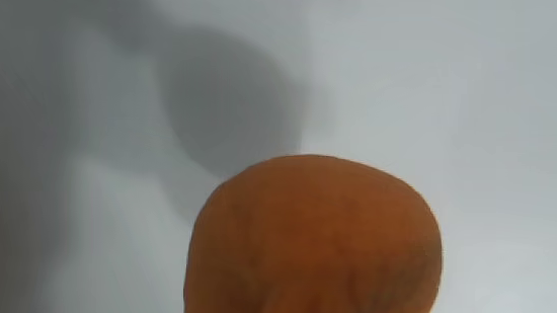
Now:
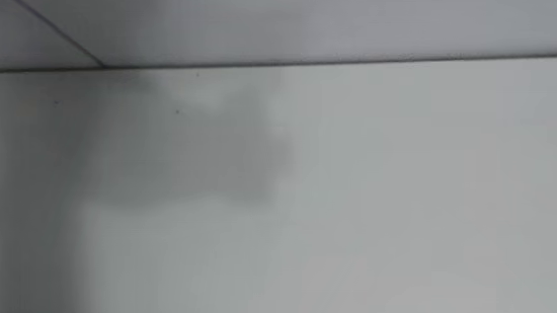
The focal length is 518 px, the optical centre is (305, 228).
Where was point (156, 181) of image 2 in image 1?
out of view
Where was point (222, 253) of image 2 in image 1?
[277, 47]
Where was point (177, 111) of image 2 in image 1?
out of view
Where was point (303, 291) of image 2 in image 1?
[367, 95]
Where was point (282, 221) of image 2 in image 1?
[349, 12]
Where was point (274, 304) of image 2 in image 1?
[333, 108]
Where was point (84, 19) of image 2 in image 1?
out of view
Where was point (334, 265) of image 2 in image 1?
[405, 67]
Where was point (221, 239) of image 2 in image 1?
[277, 30]
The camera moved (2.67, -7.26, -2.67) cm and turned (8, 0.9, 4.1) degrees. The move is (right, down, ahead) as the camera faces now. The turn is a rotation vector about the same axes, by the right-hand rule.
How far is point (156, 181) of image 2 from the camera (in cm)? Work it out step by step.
Match in image 1: out of view, so can't triangulate
Depth by eye ≈ 32.9 cm
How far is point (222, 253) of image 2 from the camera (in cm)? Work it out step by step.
Match in image 1: (277, 47)
Lens distortion: small
Corrected for the turn = (277, 47) rotated by (-8, -0.9, -4.1) degrees = (260, 127)
Shift in y = 127 − 253 = -126 px
Pixels from centre = 127 − 228 = -101 px
Depth = (focal length × move down − pixels from centre × move ahead) ÷ shift = (518 × (-7.26) − (-101) × (-2.67)) ÷ (-126) = (-3760.68 − 269.67) ÷ (-126) = -4030.35 ÷ (-126) = 32.0 cm
